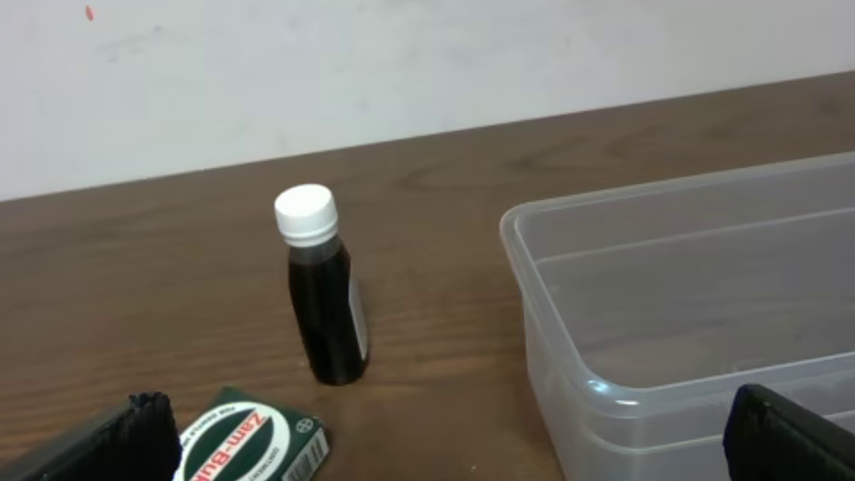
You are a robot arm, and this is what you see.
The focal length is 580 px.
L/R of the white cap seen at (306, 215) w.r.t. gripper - left
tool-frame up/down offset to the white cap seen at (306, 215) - 58 millimeters down
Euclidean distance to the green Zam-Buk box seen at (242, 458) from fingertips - 218 millimeters
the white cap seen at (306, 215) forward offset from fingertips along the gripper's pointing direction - 194 millimeters
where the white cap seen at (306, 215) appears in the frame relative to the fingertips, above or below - above
